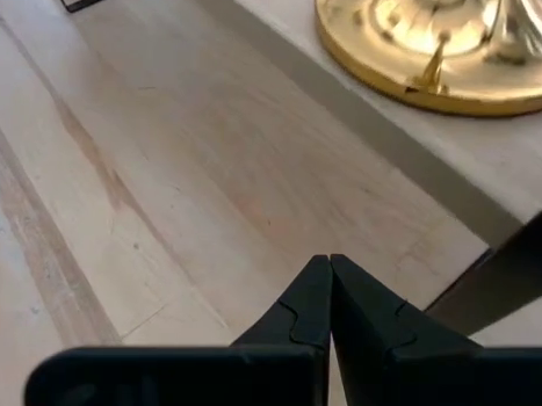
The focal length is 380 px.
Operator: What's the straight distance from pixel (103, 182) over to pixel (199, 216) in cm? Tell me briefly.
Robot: Close to 7.3 cm.
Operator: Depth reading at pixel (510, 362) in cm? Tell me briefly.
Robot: About 3.3 cm.
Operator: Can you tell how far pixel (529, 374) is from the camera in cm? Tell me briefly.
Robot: Depth: 3.3 cm.
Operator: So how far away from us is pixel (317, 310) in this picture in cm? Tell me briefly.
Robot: I'd say 7.1 cm.
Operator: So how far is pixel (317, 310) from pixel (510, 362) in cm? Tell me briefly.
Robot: Straight line: 4.0 cm.
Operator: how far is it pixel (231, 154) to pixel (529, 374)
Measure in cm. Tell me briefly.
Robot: Close to 24.7 cm.
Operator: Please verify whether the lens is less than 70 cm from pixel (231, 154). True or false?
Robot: True
